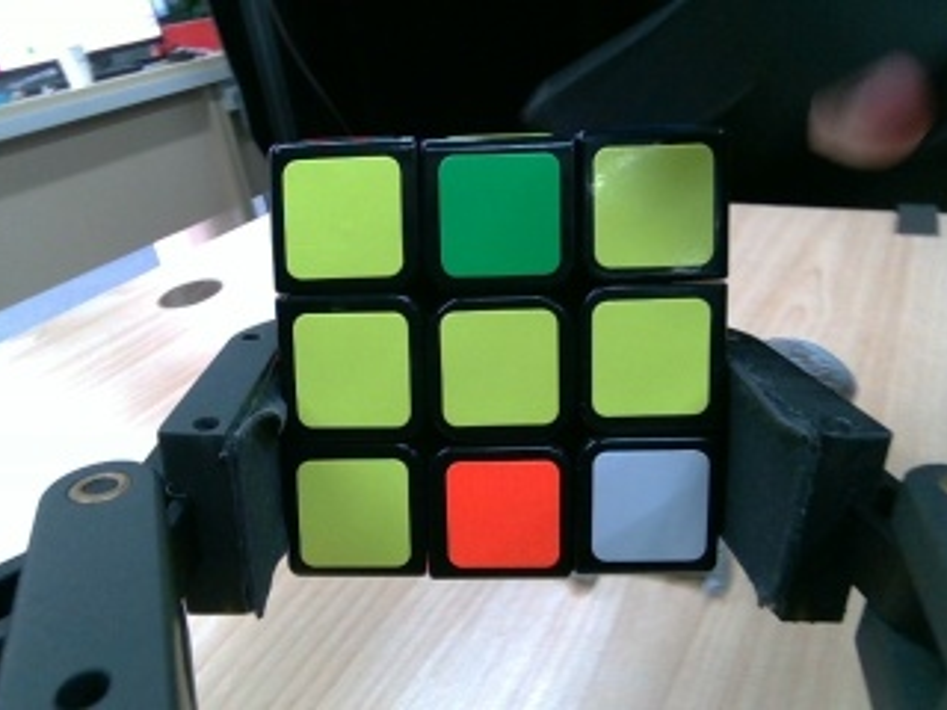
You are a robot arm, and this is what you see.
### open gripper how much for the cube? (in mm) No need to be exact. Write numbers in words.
Fifty-nine millimetres.

